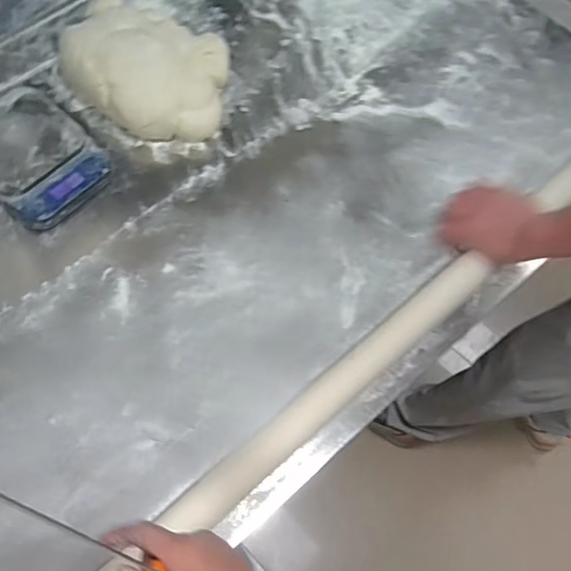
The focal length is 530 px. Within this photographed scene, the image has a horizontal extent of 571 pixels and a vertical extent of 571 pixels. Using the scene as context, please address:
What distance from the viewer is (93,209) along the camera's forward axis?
73.7 cm

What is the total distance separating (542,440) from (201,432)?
3.652ft

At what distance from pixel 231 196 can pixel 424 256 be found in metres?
0.28

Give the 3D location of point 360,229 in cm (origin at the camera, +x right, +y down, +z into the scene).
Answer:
(9.8, -7.3, 78.8)

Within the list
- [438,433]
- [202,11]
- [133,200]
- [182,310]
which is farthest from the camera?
[438,433]

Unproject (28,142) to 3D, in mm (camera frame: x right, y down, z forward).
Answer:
(-362, -199, 735)

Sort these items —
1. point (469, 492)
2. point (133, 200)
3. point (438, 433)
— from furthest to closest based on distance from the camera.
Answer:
1. point (469, 492)
2. point (438, 433)
3. point (133, 200)

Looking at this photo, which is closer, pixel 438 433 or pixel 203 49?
pixel 203 49

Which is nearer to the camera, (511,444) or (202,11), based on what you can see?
(202,11)

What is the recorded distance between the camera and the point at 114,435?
0.59 metres

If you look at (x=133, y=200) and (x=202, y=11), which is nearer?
(x=133, y=200)

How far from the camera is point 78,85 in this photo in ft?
2.66

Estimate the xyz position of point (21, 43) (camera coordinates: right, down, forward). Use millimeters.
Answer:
(-424, -380, 858)

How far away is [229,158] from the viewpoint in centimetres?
82.1

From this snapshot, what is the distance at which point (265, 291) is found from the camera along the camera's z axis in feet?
2.34

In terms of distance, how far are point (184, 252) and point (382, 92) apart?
0.43m

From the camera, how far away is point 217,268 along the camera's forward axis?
28.31 inches

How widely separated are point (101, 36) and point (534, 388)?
0.93 metres

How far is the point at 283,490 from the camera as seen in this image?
0.60 m

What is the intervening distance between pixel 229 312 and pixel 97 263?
192 millimetres

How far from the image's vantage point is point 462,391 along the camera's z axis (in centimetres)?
112.8

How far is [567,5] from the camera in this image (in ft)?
5.34

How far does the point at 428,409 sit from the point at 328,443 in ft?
2.17
